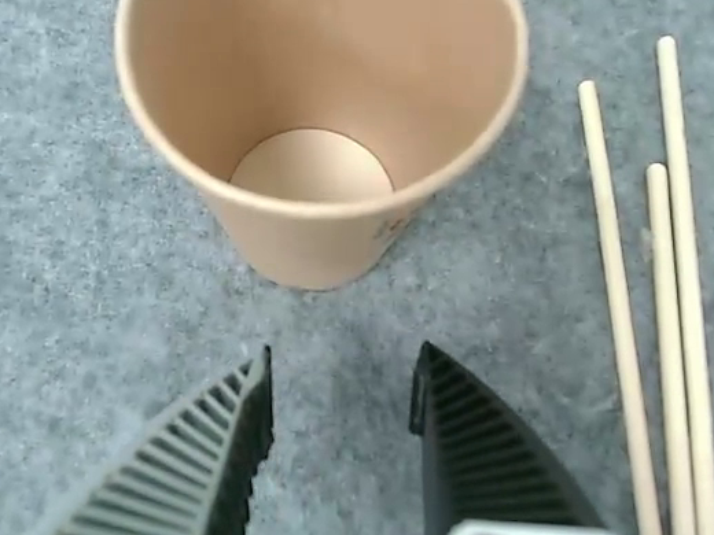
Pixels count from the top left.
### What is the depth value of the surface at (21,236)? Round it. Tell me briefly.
Roughly 7 in from the viewpoint.

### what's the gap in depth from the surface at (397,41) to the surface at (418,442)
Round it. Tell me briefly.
By about 1 in.

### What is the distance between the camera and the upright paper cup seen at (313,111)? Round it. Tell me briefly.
The camera is 8 in from the upright paper cup seen at (313,111).

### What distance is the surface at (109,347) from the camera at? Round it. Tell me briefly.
7 in.

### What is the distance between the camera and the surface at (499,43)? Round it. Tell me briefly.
Roughly 5 in.

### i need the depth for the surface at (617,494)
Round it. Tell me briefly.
The depth is 7 in.

